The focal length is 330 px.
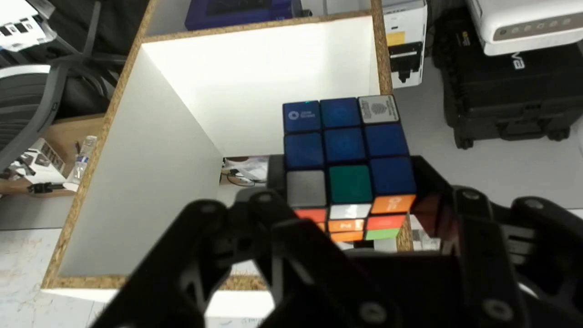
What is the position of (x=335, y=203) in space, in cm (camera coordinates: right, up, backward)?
(1.8, -1.6, -13.9)

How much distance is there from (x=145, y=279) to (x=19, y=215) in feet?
8.082

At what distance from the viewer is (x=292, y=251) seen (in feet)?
0.290

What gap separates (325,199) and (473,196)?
5.5cm

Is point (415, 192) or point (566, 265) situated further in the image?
point (415, 192)

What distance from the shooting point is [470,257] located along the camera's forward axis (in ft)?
0.274

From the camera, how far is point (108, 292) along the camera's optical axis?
0.289 meters

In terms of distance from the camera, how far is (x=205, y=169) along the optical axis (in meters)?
0.590

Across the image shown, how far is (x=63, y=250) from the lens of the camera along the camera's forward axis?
297mm

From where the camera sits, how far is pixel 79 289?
11.33 inches

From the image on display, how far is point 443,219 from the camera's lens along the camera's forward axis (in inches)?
4.95

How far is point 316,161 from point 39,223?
2.308 meters

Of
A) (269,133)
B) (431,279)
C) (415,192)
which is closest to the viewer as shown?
(431,279)

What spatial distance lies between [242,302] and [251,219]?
0.716 ft

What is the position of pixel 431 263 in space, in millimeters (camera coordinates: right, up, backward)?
(38, -27, -91)

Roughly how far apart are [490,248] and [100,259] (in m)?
0.355

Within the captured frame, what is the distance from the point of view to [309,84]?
471mm

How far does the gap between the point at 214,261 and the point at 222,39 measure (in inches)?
14.44

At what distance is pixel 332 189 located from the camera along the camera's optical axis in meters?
0.142

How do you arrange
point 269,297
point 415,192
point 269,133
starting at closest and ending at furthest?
point 415,192 < point 269,297 < point 269,133

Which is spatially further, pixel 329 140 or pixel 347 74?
pixel 347 74

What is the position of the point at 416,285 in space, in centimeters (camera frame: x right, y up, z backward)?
(3.1, -3.0, -8.4)

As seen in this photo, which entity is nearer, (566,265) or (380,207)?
(566,265)
